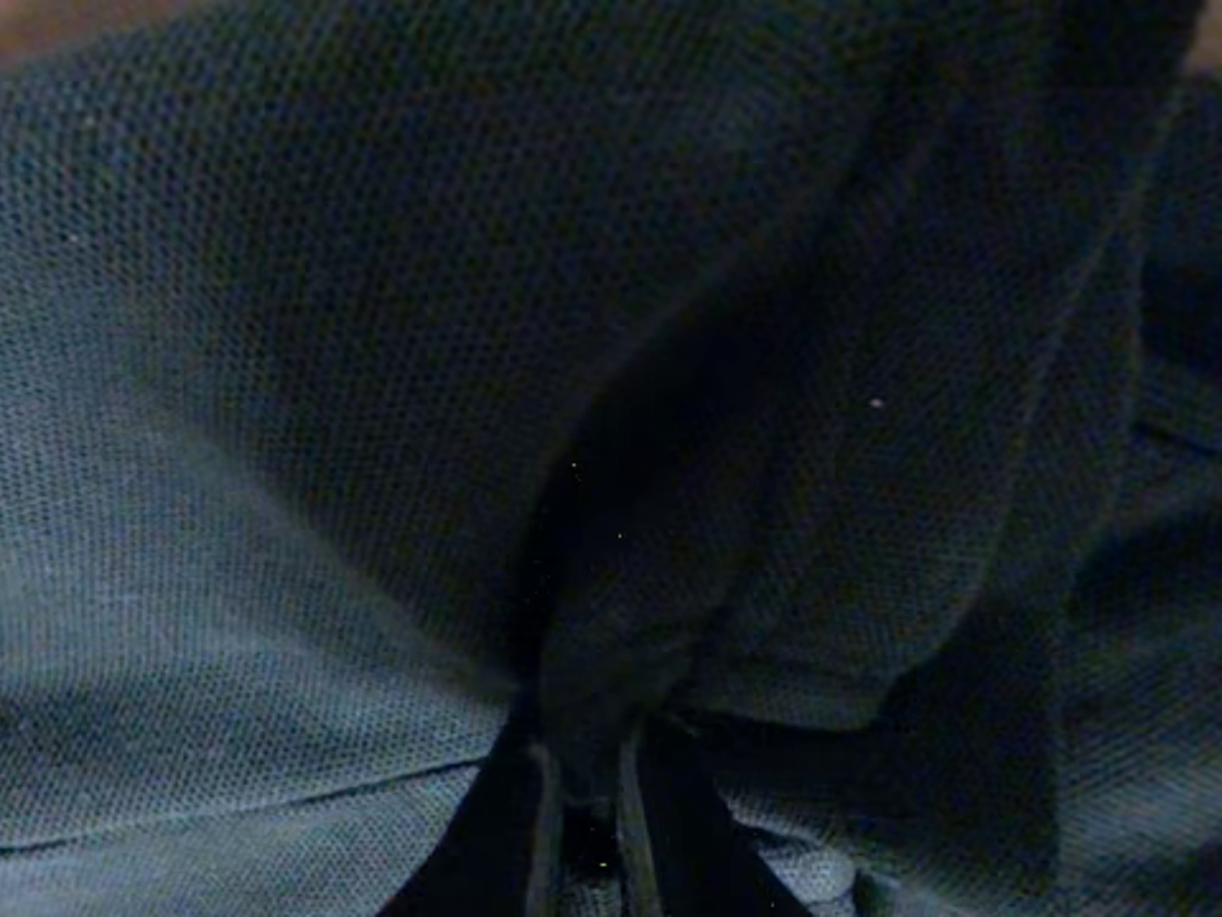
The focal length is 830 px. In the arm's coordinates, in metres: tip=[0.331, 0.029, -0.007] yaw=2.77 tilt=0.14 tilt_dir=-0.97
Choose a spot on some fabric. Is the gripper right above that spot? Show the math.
Fabric: at (683, 360)
Spot straight below the gripper: (581, 758)
Error right in the image: about 0.010 m
Error up in the image: about 0.047 m
Image right, in the arm's axes = (cos(yaw), sin(yaw)) = (cos(2.77), sin(2.77)) = (-0.932, 0.363)
Image up, in the arm's axes = (-sin(yaw), cos(yaw)) = (-0.363, -0.932)
Move = error right * image right + error up * image up = 0.010 * (-0.932, 0.363) + 0.047 * (-0.363, -0.932) = (-0.026, -0.040) m
Goal = tip + move = (0.331, 0.029) + (-0.026, -0.040) = (0.305, -0.011) m
Length of the move = sqrt((-0.026)^2 + (-0.040)^2) = 0.048 m
Lined up (within 0.02 m)? 0.048 >= 0.02, so no
